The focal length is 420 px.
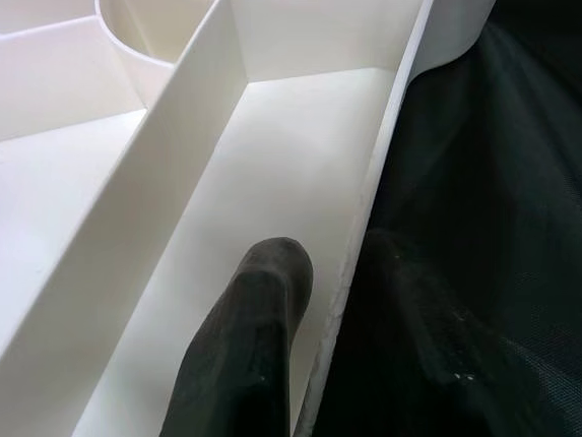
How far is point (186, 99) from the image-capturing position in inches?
5.24

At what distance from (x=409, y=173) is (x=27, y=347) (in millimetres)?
107

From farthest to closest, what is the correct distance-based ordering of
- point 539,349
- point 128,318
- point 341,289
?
point 128,318
point 539,349
point 341,289

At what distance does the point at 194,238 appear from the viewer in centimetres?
12.7

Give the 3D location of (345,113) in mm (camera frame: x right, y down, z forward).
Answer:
(19, -36, 141)

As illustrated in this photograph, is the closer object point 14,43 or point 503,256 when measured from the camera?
point 503,256

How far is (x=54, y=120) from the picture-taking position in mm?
162

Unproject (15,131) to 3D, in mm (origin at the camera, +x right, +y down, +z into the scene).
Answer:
(-110, -35, 164)

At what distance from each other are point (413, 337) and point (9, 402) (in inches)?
3.26

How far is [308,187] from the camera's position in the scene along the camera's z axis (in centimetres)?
13.0

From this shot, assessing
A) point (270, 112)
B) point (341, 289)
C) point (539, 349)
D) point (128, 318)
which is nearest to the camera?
point (341, 289)

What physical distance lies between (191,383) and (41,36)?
13.1 centimetres

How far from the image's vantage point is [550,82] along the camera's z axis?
0.131 meters

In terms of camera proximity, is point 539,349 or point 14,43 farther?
point 14,43

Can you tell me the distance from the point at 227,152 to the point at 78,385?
0.269 feet

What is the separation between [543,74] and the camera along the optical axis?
133 millimetres

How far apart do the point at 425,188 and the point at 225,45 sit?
0.277 ft

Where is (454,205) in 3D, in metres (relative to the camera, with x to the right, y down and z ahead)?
(0.045, -0.004, 0.115)

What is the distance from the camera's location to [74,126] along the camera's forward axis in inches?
6.46

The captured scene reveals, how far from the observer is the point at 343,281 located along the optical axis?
0.073 m

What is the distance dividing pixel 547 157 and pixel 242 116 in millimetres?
99

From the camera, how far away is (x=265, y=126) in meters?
0.147
